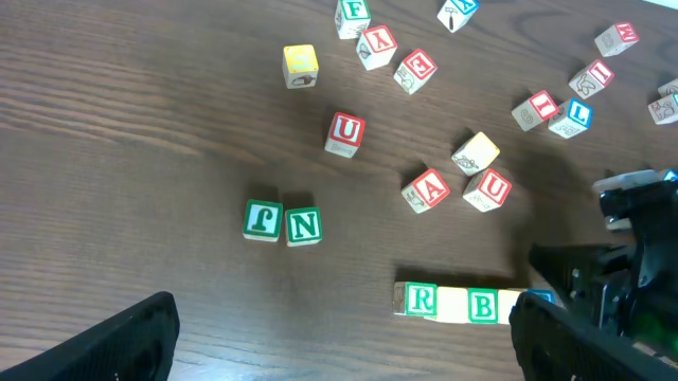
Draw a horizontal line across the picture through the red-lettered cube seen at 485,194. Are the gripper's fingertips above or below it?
Below.

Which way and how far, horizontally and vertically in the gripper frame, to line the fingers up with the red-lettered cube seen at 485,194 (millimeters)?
Right by 144 millimeters; down by 81 millimeters.

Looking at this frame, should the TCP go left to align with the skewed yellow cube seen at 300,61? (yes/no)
Yes.

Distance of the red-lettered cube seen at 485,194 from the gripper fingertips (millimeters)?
288 millimeters.

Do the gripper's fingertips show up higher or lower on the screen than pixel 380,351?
Higher.

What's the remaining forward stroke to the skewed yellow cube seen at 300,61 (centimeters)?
28.9 centimeters.

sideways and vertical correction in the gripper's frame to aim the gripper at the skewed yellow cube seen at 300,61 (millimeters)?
Left by 40 millimeters; up by 37 millimeters.

